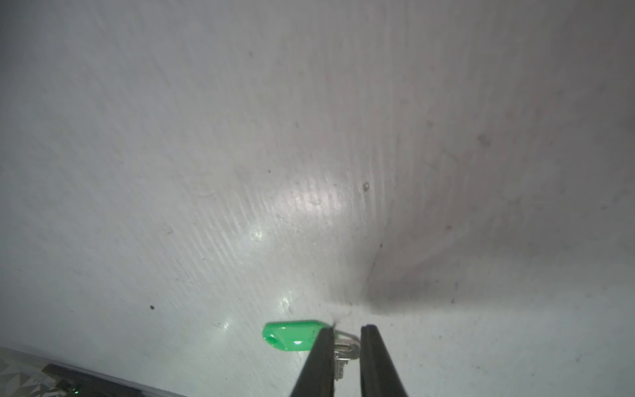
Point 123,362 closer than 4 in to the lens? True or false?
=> False
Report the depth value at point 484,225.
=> 2.6 in
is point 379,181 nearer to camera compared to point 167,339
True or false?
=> True
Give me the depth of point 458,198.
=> 2.5 in
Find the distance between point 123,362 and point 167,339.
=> 4.9 in
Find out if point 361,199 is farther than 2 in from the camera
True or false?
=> True
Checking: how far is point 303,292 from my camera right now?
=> 4.1 in
